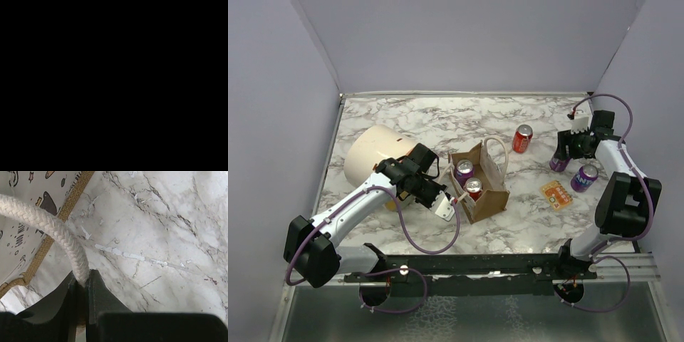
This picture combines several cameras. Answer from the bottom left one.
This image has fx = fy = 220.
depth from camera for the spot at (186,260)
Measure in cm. Its depth is about 25.1 centimeters.
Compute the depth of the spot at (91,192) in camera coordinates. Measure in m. Somewhere near 0.253 meters.
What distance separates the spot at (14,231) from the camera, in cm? The depth is 16.2 centimeters.
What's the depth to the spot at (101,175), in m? The spot at (101,175) sits about 0.244 meters away.
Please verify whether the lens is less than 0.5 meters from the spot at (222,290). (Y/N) Y
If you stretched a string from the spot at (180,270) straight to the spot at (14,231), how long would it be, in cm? Just about 18.5 centimeters.
